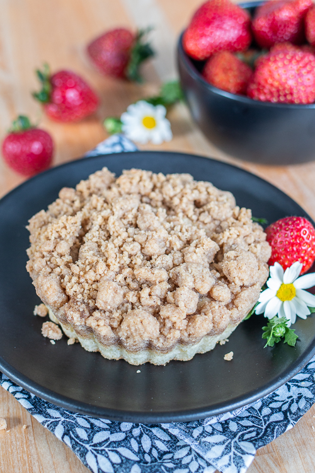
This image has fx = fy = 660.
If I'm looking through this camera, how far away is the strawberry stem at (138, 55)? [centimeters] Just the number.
43.0

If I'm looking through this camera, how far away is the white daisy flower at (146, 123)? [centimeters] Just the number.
40.3

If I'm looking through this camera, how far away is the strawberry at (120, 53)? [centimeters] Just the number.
43.4

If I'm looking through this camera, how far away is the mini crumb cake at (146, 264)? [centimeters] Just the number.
29.2

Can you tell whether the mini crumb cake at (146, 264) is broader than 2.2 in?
Yes.

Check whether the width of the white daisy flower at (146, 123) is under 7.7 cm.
Yes.

